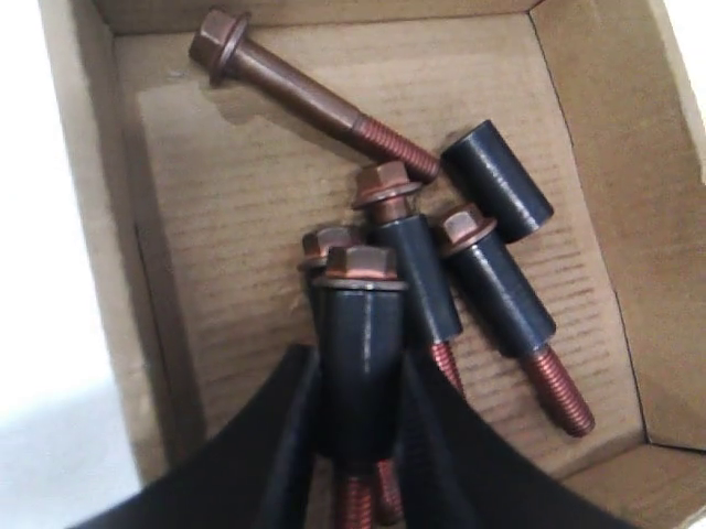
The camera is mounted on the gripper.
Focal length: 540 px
The physical length of the empty sleeve comes to roughly 0.032 metres.
The bolt-and-sleeve assembly has a depth from the camera of 0.107 metres.
The empty sleeve has a width of 0.016 metres.
Relative to the camera, the loose bolt sits at a depth of 0.137 metres.
